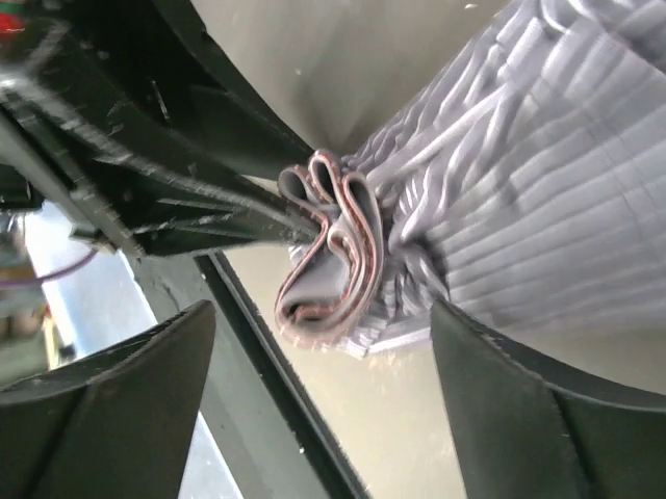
Q1. How far apart sideways are the gripper tips and the cloth at (516, 182), and in what direction?
A1. Best guess: 55mm right.

Q2. How far off is the cloth at (516, 182) from whoever took this picture?
A2. 112mm or so.

